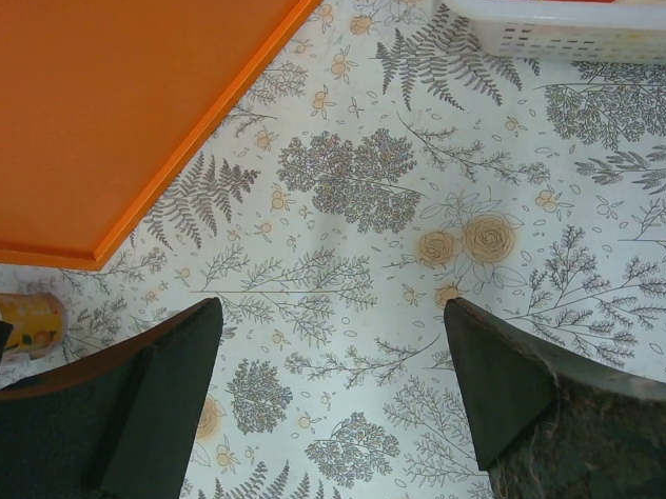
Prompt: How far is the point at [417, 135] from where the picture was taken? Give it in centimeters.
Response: 34.4 cm

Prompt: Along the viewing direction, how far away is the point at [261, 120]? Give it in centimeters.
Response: 38.0 cm

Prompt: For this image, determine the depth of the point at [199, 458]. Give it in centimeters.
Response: 35.5 cm

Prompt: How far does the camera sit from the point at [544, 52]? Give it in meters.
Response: 0.304 m

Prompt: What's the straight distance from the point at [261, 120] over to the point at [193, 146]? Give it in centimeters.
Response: 6.8 cm

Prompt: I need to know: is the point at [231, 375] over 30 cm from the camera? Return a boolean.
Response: true

